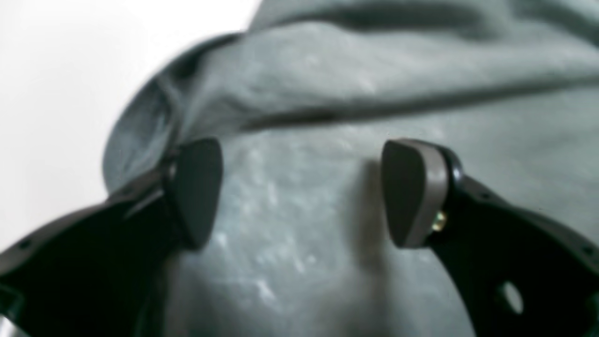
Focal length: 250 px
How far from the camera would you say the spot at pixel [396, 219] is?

89 mm.

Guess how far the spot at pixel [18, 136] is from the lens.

110 mm.

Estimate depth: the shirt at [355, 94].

115 mm.

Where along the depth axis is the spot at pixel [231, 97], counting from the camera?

108 mm.

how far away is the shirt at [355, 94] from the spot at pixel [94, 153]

121 mm.

